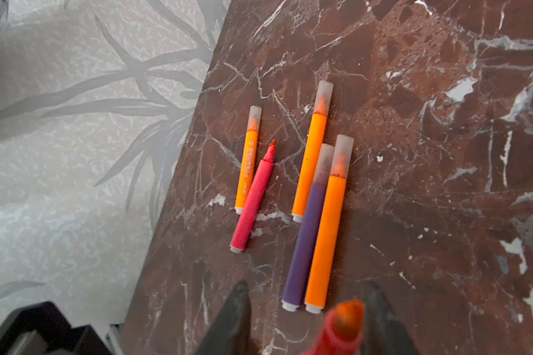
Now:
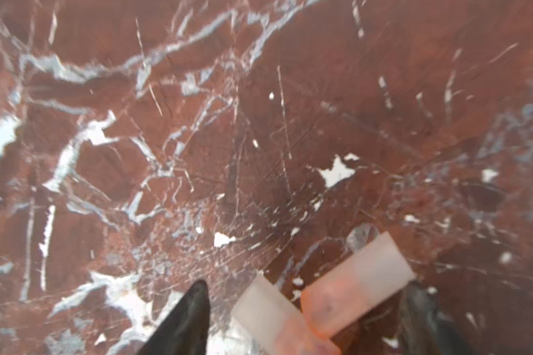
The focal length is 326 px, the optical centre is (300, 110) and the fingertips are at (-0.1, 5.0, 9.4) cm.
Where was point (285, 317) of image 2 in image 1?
out of view
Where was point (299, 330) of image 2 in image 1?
out of view
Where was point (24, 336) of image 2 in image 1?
[490, 216]
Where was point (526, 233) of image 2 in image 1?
out of view
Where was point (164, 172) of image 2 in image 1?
out of view
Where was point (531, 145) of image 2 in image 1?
out of view
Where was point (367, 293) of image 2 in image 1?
out of view
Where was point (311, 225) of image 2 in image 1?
out of view
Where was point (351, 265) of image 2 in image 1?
out of view
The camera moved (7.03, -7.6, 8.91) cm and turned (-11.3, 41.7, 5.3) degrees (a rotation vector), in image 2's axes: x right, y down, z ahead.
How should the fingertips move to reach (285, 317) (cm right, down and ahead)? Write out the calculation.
Match in image 1: out of view, so can't triangulate
Depth ~ 10.7 cm
Right of the camera ~ -0.5 cm
Down from the camera ~ 6.4 cm
From the fingertips = (right, down, depth) - fingertips = (-0.5, 6.4, 10.7) - (-0.1, 5.0, 9.4) = (-0.4, 1.4, 1.3) cm
Is that point where the fingertips would close? maybe
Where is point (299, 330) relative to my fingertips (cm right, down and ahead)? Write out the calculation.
Match in image 1: out of view, so can't triangulate
Depth ~ 10.6 cm
Right of the camera ~ 0.0 cm
Down from the camera ~ 6.7 cm
From the fingertips = (right, down, depth) - fingertips = (0.0, 6.7, 10.6) - (-0.1, 5.0, 9.4) = (0.1, 1.7, 1.2) cm
Is that point where the fingertips would close? no
